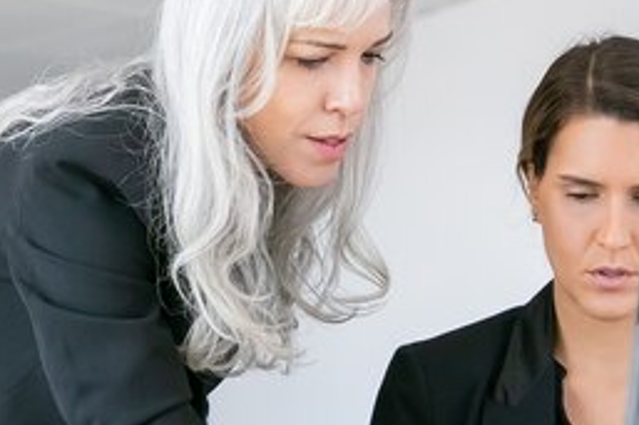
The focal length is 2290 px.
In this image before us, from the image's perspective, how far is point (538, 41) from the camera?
24.1 feet

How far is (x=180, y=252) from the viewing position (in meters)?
1.71

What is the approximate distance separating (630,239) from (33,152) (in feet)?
2.17

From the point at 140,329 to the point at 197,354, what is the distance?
0.12 metres

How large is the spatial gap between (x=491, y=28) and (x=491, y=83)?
18 centimetres

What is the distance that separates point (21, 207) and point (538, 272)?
5607 millimetres

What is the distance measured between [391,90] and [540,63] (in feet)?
17.4

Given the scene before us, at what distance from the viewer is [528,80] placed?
24.3 feet

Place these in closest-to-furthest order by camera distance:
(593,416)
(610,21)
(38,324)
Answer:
(38,324)
(593,416)
(610,21)

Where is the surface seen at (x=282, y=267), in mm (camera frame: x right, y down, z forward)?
(-31, 45, 1873)

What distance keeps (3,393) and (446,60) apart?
602 centimetres

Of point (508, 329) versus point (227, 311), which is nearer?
point (227, 311)

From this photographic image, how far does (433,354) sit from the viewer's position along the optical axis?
220 cm

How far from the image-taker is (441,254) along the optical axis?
25.1 feet

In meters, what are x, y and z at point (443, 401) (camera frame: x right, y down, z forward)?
(0.12, 0.18, 2.16)

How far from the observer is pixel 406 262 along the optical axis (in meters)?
7.77

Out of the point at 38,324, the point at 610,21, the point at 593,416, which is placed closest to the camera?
the point at 38,324

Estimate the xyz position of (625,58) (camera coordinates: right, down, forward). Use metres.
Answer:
(0.30, -0.15, 2.22)

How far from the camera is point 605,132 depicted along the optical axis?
7.19 feet

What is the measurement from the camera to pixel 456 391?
2.16m

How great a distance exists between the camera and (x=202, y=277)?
1705 mm

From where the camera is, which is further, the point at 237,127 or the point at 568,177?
the point at 568,177

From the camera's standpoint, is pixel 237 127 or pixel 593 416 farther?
pixel 593 416
